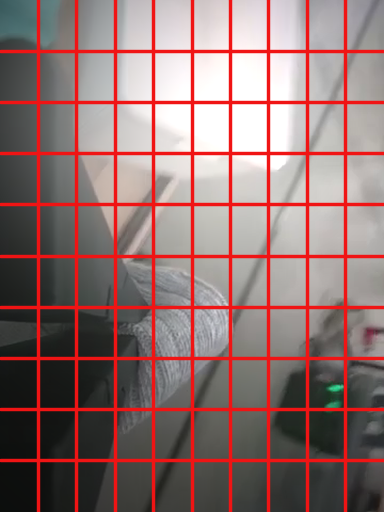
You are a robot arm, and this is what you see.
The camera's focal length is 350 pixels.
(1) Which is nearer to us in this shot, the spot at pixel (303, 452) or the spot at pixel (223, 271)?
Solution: The spot at pixel (223, 271)
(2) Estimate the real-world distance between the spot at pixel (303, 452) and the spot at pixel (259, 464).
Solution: ~66 cm
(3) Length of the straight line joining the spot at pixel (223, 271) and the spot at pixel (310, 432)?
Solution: ~141 cm
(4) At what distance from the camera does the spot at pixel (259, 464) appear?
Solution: ~245 cm
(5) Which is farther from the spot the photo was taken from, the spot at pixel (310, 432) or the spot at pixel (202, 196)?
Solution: The spot at pixel (310, 432)
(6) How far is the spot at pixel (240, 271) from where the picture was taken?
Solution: ~235 cm
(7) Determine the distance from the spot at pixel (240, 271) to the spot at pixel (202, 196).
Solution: ~59 cm
